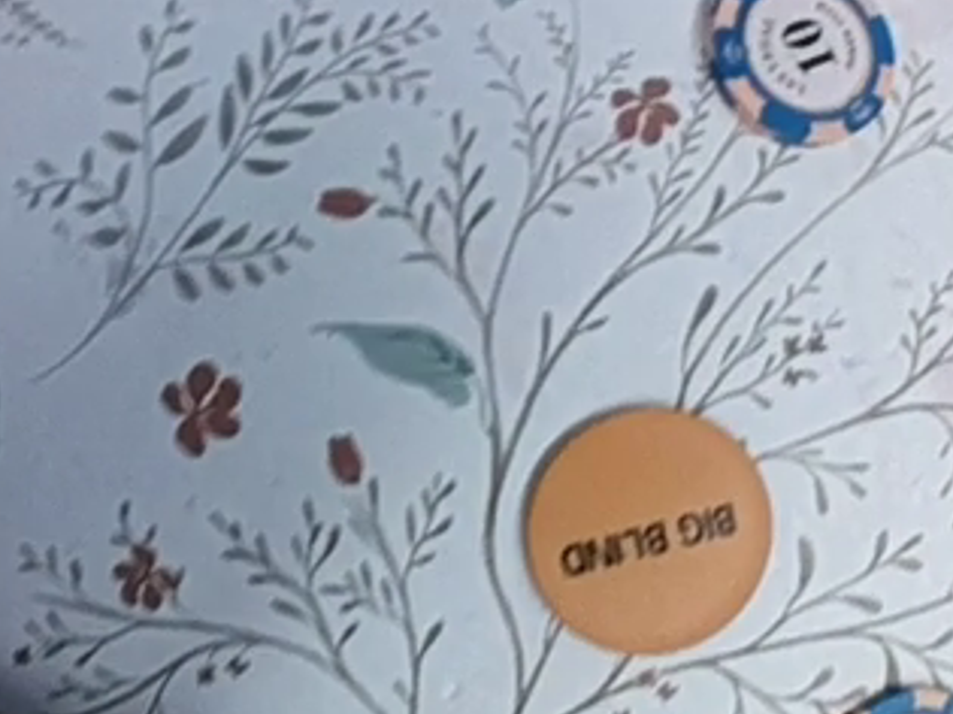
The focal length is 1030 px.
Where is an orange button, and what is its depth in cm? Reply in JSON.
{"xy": [648, 527], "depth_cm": 19.1}
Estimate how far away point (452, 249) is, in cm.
19.8
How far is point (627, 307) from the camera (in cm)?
19.7
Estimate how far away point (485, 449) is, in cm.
19.6
